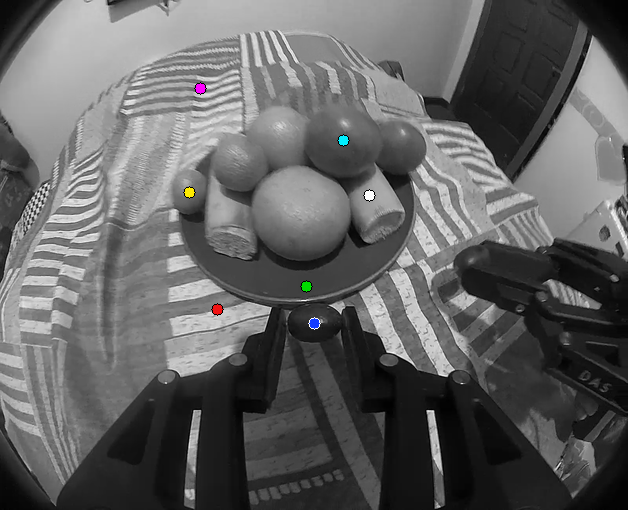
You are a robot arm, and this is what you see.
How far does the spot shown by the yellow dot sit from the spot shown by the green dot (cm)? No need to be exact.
11 centimetres

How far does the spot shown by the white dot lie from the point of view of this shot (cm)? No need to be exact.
15 centimetres

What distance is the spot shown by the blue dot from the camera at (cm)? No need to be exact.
11 centimetres

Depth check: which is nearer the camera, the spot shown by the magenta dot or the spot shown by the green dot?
The spot shown by the green dot

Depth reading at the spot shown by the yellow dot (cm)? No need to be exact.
15 centimetres

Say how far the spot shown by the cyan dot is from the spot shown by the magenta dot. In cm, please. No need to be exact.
32 centimetres

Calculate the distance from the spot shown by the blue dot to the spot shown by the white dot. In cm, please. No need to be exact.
9 centimetres

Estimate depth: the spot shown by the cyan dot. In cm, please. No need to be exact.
13 centimetres

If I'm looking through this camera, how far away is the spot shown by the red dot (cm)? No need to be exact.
15 centimetres

